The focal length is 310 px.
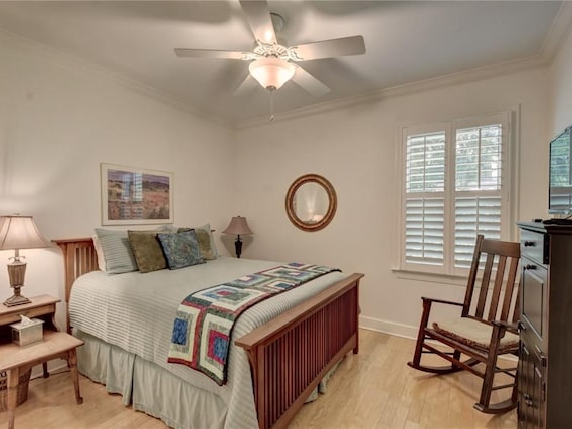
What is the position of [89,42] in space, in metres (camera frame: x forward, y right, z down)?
(2.38, -1.56, -1.37)

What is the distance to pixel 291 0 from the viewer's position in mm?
1900

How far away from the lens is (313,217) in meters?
3.91

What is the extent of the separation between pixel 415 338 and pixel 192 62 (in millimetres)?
3476

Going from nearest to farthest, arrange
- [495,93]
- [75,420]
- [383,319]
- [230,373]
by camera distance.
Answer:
1. [230,373]
2. [75,420]
3. [495,93]
4. [383,319]

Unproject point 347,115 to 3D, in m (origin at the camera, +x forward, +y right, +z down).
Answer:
(3.64, 0.72, -1.17)

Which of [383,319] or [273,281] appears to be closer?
[273,281]

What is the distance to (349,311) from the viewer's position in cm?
281

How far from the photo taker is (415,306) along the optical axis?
3271mm

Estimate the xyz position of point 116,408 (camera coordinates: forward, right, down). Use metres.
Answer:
(2.05, -1.16, 1.33)

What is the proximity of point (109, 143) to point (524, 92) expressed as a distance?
387 cm

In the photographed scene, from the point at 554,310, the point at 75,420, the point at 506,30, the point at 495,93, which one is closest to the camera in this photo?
the point at 554,310

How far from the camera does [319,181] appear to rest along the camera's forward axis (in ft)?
12.6

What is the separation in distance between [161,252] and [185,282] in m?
0.68

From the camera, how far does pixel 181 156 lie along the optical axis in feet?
12.2

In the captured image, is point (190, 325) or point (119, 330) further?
point (119, 330)

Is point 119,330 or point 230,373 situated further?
point 119,330

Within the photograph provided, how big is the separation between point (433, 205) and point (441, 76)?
1.26m

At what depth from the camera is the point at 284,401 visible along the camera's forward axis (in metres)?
1.82

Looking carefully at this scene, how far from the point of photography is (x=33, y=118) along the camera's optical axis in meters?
2.42

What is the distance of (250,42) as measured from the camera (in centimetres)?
236

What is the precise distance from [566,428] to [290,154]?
3.45 meters

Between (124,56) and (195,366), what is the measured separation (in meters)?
2.55
